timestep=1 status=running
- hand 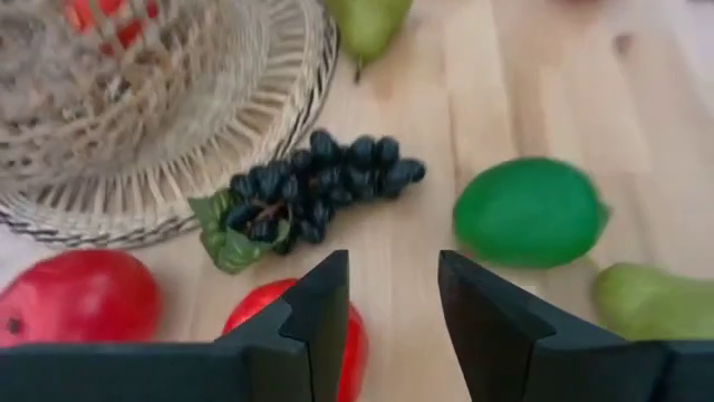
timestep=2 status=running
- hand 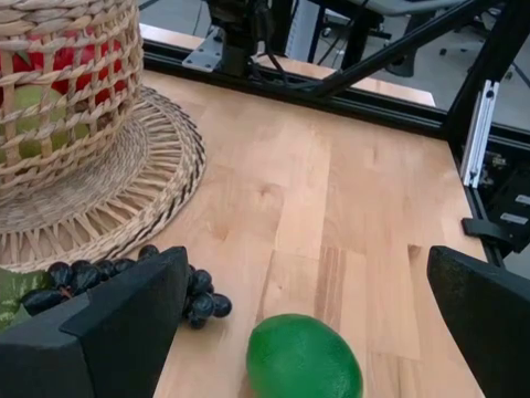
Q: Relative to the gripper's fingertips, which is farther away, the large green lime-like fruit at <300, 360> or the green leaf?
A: green leaf
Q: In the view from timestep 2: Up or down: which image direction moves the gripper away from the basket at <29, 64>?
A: down
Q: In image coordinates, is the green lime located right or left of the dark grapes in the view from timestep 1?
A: right
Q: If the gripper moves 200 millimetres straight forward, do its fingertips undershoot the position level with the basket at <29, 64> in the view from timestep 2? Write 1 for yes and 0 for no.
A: 0
